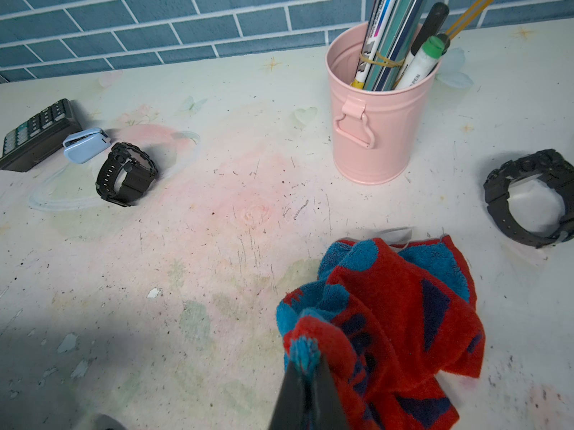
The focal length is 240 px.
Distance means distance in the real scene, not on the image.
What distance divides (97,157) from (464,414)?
55.7 centimetres

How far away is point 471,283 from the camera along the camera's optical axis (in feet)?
0.681

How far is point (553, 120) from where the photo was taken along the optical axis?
276 millimetres

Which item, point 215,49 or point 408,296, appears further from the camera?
point 215,49

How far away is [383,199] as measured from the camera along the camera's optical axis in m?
0.275

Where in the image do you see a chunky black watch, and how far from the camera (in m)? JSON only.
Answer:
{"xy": [536, 165], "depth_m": 0.205}

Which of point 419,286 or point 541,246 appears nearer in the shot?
point 419,286

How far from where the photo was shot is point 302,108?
37.4 cm

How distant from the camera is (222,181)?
33.9 cm

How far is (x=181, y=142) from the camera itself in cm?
39.4

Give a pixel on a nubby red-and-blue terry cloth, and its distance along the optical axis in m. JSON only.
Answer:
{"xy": [401, 306], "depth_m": 0.181}

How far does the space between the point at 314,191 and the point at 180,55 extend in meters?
0.439

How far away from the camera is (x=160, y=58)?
0.537 metres

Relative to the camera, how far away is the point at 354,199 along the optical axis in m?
0.283

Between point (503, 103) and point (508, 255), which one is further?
point (503, 103)

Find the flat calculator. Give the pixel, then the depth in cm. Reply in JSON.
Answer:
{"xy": [34, 134], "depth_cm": 39.8}

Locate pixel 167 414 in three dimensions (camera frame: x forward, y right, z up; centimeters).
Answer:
(22.4, -10.9, -17.1)

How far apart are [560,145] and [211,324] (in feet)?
1.417

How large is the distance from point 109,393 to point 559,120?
0.573 metres

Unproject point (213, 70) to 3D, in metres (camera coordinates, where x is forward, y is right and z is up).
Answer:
(0.469, -0.135, 0.250)
